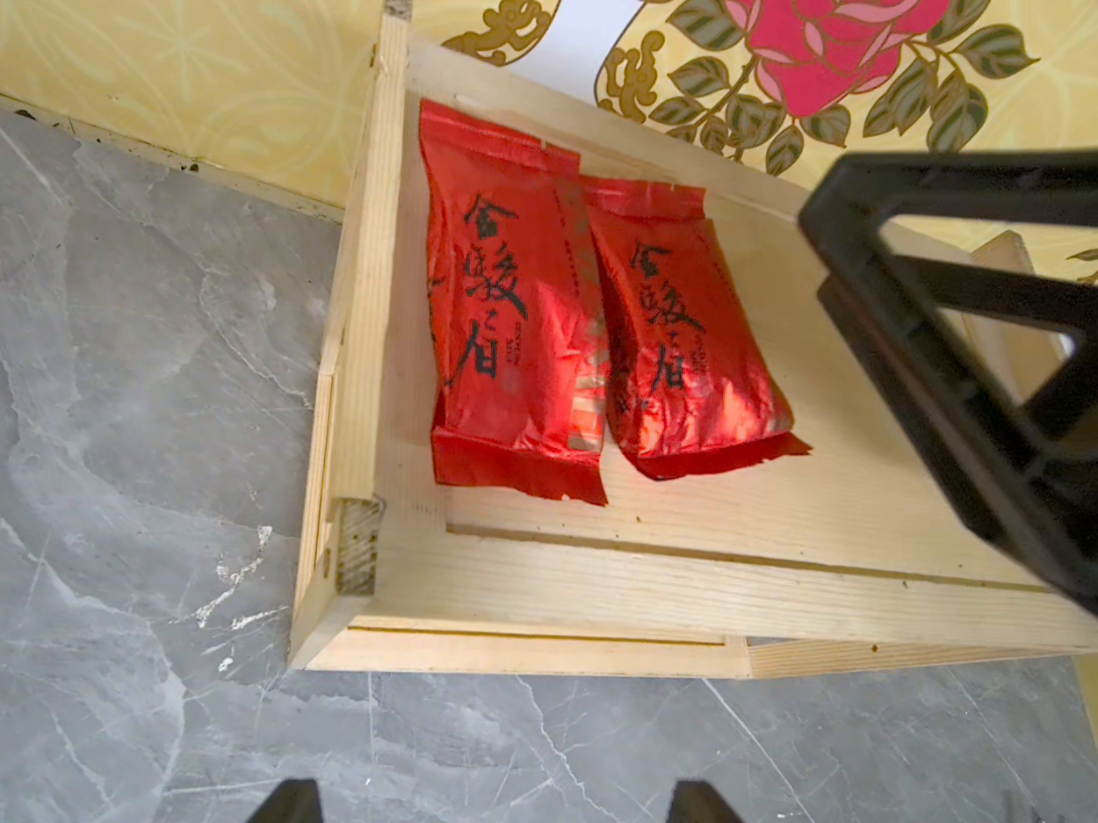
Question: How long is the red bag @ [512, 267] from one end to the other? In inches, please. A rough figure will do. Tell me briefly.
Answer: Somewhere around 4 inches.

Question: Give me the range from the camera to the red bag @ [512, 267]. In inches, please. A rough figure will do. Tell me briefly.
Answer: About 6 inches from the camera.

